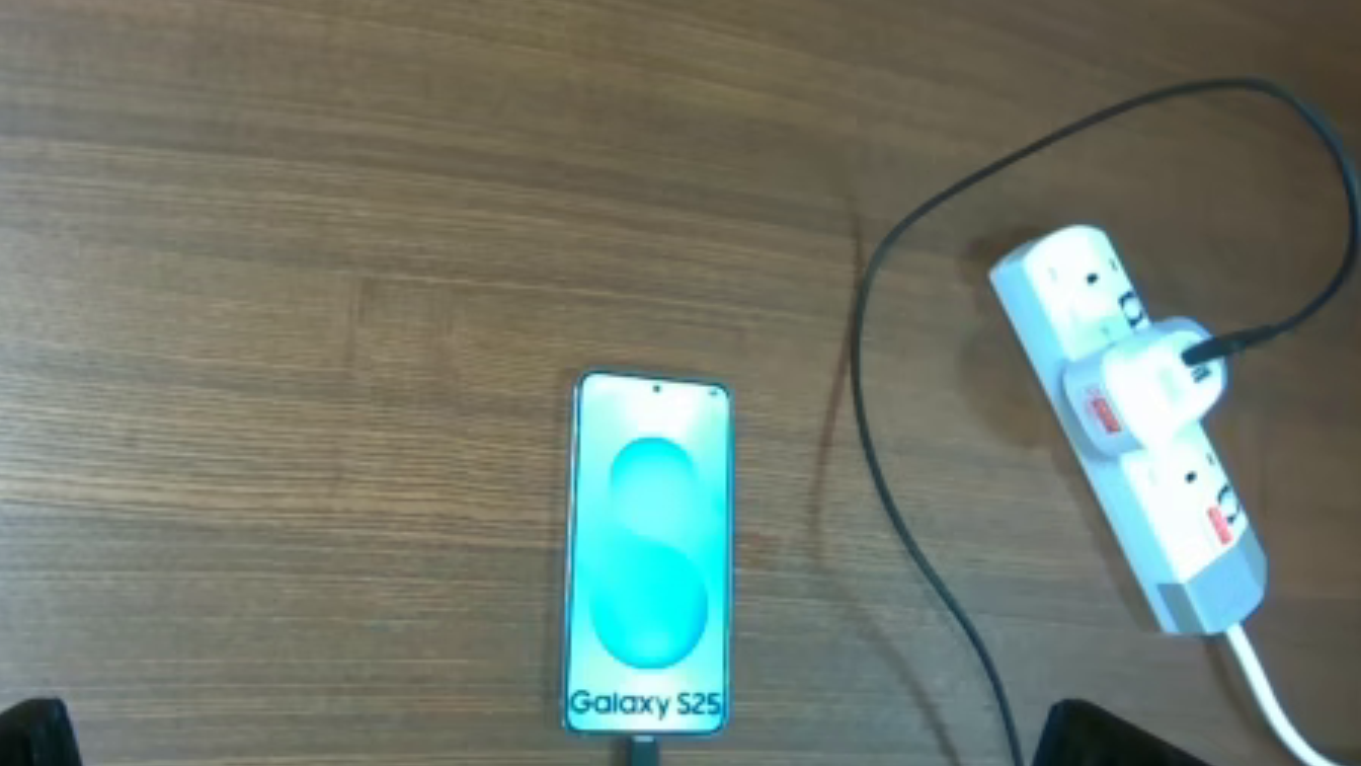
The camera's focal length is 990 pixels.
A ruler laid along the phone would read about 5.7 inches.
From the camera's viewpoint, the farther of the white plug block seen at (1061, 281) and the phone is the white plug block.
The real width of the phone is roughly 2.8 inches.
